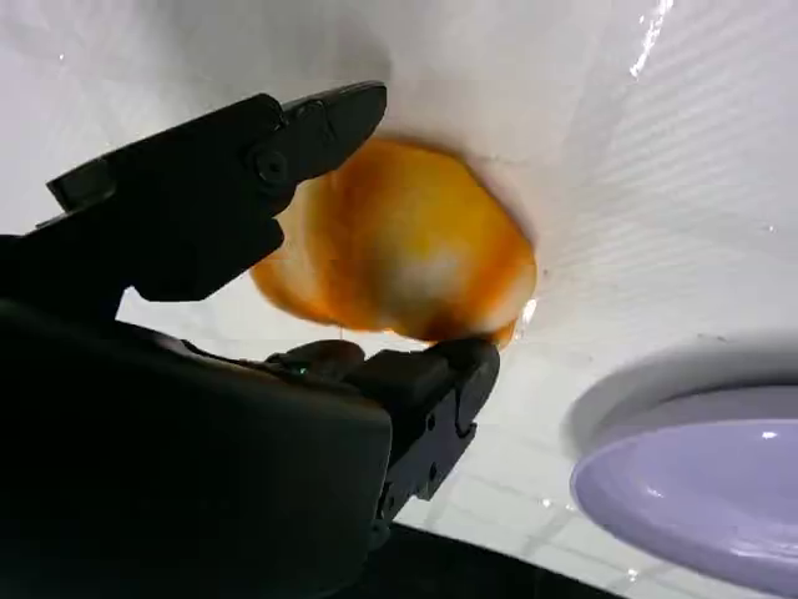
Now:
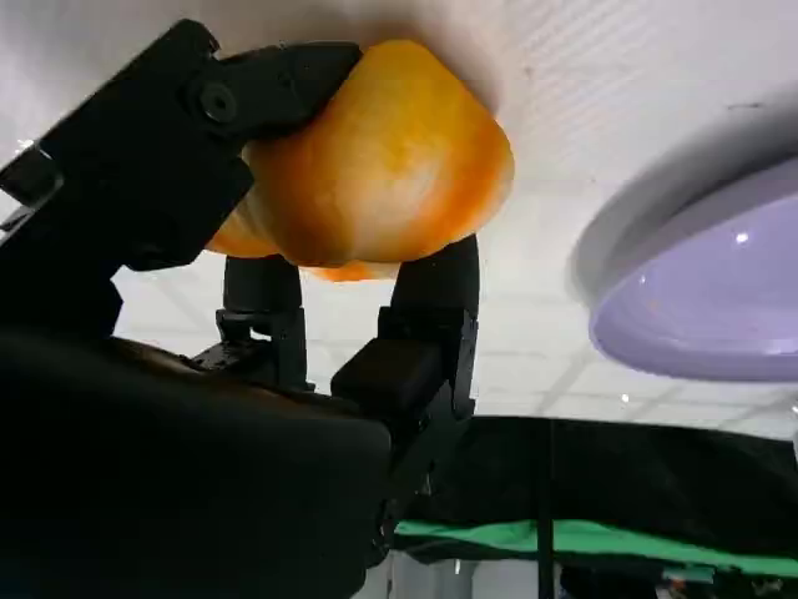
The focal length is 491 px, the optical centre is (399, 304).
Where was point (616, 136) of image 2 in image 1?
[611, 333]
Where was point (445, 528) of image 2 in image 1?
out of view
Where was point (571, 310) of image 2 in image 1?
[562, 461]
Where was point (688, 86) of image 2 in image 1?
[667, 313]
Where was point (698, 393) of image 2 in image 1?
[680, 580]
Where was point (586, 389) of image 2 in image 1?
[569, 543]
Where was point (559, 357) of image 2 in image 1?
[546, 502]
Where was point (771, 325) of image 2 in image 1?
[744, 527]
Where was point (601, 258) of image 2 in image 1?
[592, 423]
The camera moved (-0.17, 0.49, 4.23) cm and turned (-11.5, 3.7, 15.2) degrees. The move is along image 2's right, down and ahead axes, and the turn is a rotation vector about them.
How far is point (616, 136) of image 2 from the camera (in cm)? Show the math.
Match in image 1: (611, 333)
Lens distortion: small
Corrected for the turn = (611, 333) rotated by (11.5, -3.7, -15.2) degrees = (565, 183)
Shift in x = 565 - 616 = -51 px
Pixels from centre = 565 - 399 = 166 px
Depth = (focal length * move right - pixels from centre * move ahead) / shift = (491 * (-0.17) - 166 * 4.23) / (-51) = (-83.47 - 702.18) / (-51) = -785.65 / (-51) = 15.4 cm
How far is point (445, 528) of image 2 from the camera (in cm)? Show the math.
Match in image 1: out of view, so can't triangulate
Estimated depth ≈ 75.4 cm
